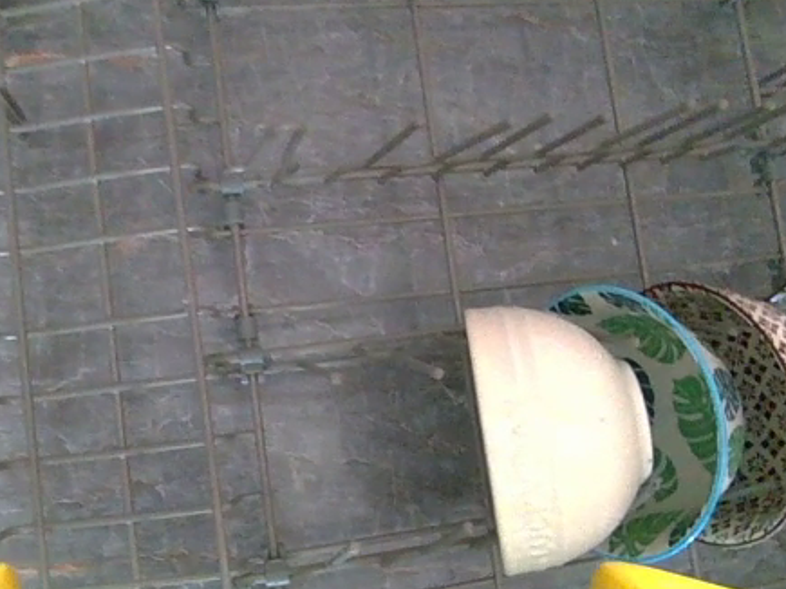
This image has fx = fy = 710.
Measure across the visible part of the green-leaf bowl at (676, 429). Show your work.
True size ≈ 11.0 cm
Edge pixels: (623, 289), (676, 553)
Size in pixels = √((676 − 623)² + (553 − 289)²) = 269 px
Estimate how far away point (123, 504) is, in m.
0.352
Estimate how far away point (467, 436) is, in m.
0.387
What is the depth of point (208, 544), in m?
0.357
